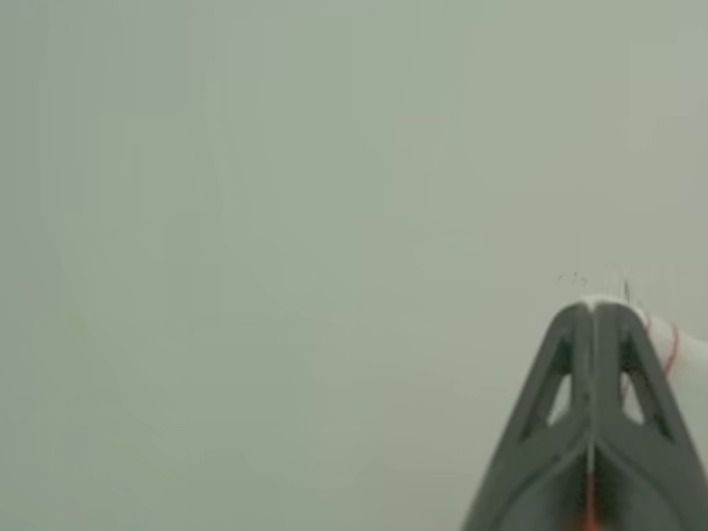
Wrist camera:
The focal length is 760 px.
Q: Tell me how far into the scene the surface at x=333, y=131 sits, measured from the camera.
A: About 30.0 cm.
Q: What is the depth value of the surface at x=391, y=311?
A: About 31.2 cm.
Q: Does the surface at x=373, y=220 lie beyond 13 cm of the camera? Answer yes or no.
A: Yes.
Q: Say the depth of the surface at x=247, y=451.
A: About 31.7 cm.
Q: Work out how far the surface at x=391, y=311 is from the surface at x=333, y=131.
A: About 7.4 cm.
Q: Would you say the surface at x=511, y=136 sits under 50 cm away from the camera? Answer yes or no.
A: Yes.
